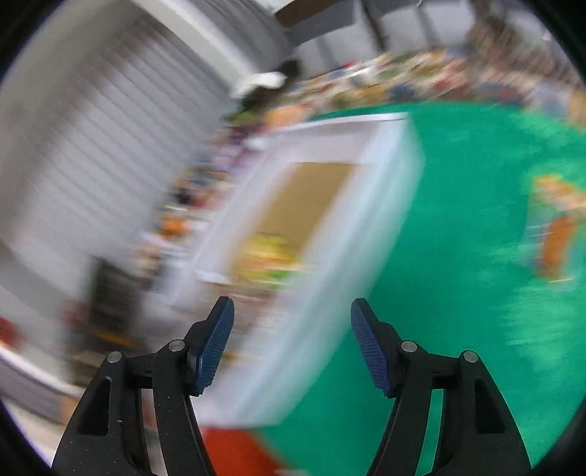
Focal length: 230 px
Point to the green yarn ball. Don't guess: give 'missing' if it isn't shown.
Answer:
missing
